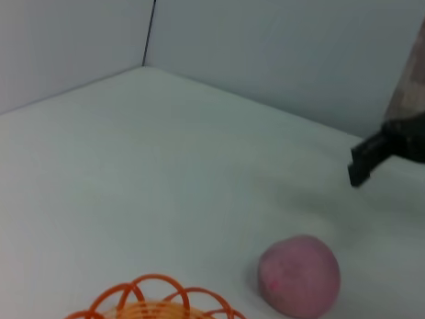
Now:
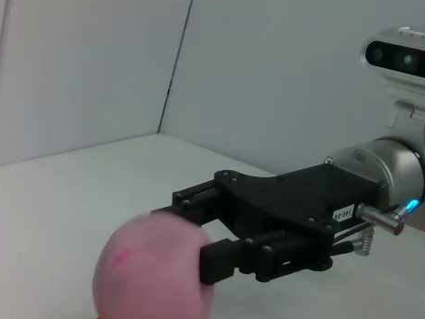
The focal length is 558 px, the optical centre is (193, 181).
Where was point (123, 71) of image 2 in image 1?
[103, 5]
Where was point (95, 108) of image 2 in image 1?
[76, 48]
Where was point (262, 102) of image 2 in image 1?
[251, 29]
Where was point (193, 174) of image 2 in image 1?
[182, 111]
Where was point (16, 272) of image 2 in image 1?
[13, 241]
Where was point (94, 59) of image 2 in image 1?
out of view
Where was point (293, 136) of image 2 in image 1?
[283, 64]
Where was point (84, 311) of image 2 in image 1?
[85, 277]
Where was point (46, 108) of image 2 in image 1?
[26, 54]
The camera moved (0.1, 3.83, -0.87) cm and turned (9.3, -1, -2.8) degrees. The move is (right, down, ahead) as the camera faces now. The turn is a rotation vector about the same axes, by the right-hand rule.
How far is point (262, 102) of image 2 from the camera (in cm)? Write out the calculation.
In image 1: (251, 29)
Lens distortion: small
With the camera's turn undone = (251, 29) rotated by (-9.3, 1, 2.8) degrees = (264, 126)
Shift in y = 126 - 102 = 24 px
Pixels from centre = 126 - 181 = -55 px
Depth = (focal length * move down - pixels from centre * move ahead) / shift = (558 * 3.83 - (-55) * (-0.87)) / 24 = (2137.14 - 47.85) / 24 = 2089.29 / 24 = 87.1 cm
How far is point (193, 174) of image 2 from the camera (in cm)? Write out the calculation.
In image 1: (182, 111)
Lens distortion: small
With the camera's turn undone = (182, 111) rotated by (-9.3, 1, 2.8) degrees = (193, 202)
Shift in y = 202 - 174 = 28 px
Pixels from centre = 202 - 181 = 21 px
Depth = (focal length * move down - pixels from centre * move ahead) / shift = (558 * 3.83 - 21 * (-0.87)) / 28 = (2137.14 - (-18.27)) / 28 = 2155.41 / 28 = 77.0 cm
